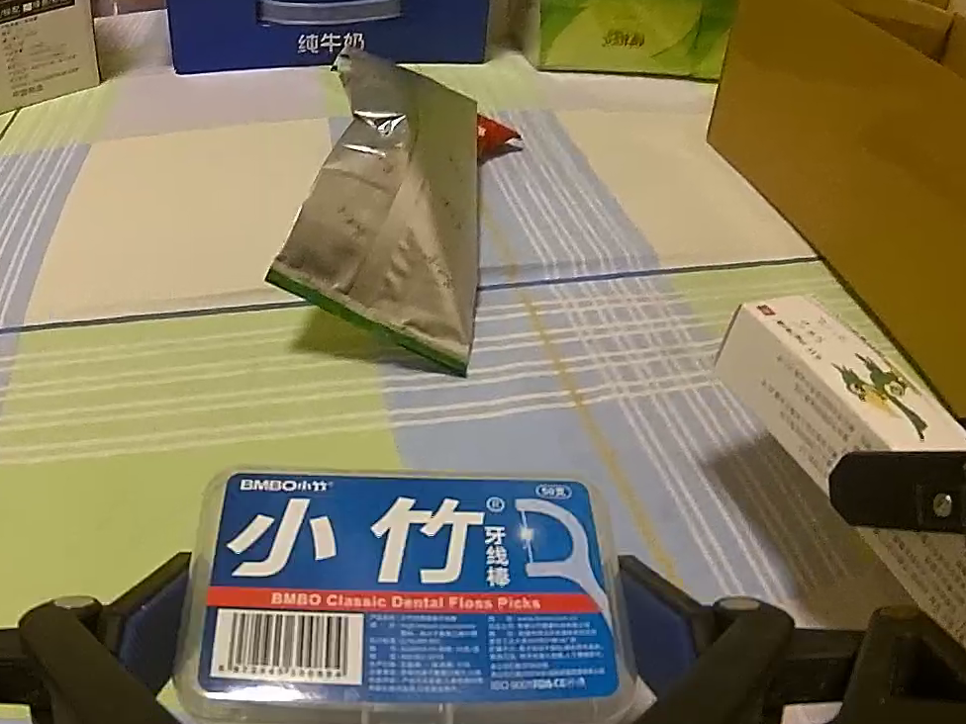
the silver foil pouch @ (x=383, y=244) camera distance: 279 mm
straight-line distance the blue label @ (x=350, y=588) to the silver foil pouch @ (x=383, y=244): 176 mm
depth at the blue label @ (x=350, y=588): 129 mm
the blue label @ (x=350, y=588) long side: 73 mm
